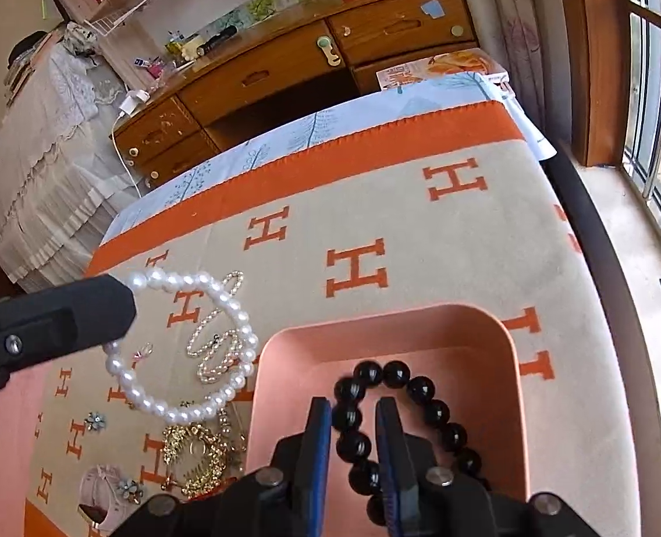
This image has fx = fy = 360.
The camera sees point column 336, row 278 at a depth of 259 millimetres.
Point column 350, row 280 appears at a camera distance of 252 millimetres.
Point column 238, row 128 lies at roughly 1088 millimetres from the camera.
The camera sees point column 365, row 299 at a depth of 236 millimetres.
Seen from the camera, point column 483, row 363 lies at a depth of 172 millimetres.
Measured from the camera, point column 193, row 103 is 959 millimetres away.
